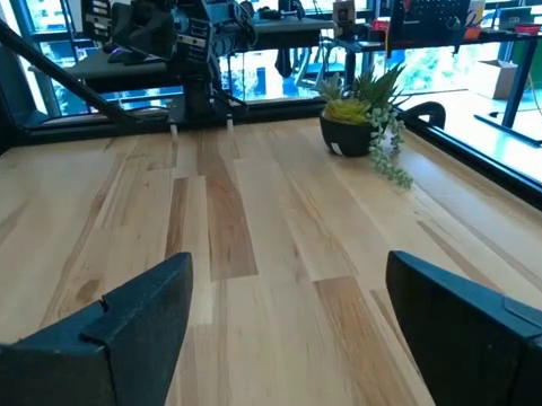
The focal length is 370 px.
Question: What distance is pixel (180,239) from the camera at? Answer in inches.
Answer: Looks like 15.3 in.

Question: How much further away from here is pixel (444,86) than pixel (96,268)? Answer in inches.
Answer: Approximately 134.7 in.

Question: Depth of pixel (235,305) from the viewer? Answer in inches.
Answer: Approximately 11.9 in.

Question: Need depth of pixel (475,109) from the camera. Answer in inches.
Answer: That's 138.1 in.

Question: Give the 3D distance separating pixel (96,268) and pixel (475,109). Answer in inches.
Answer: ~154.0 in

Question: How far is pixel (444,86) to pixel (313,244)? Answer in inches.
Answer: Around 157.5 in, point to point.

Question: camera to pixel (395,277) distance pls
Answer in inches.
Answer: Looks like 4.0 in.

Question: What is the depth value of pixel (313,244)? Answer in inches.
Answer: Close to 14.6 in.

